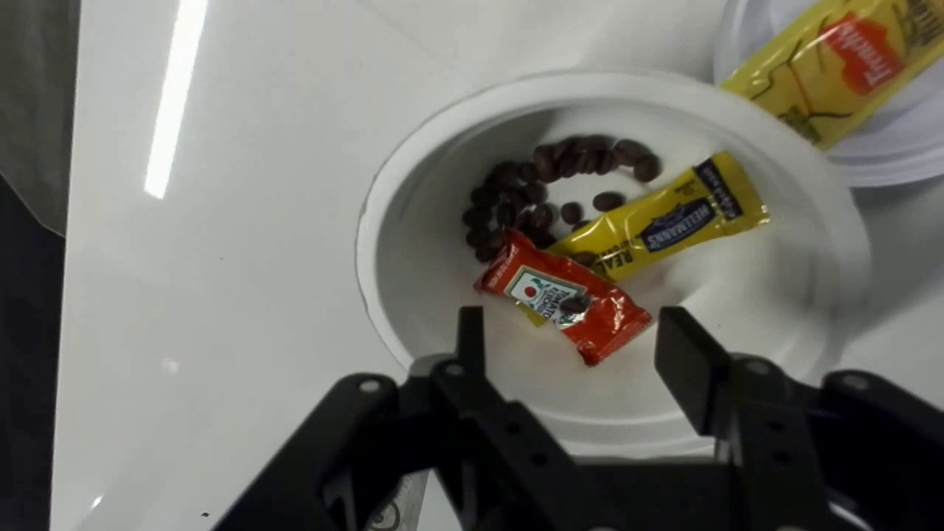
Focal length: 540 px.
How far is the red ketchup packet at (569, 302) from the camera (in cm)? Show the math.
Actual size ≈ 6.3 cm
Edge pixels: (499, 255), (627, 342)
Size in the image = √((627 - 499)² + (342 - 255)²) = 155 px
Depth = focal length · actual size / size in the image = 540 · 6.3 / 155 = 21.9 cm
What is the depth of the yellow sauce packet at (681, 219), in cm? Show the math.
Actual size ≈ 6.2 cm
Edge pixels: (591, 267), (750, 183)
Size in the image = √((750 - 591)² + (267 - 183)²) = 180 px
Depth = focal length · actual size / size in the image = 540 · 6.2 / 180 = 18.6 cm
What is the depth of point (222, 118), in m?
0.224
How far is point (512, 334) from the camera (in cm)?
23.7
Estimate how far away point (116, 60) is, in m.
0.218
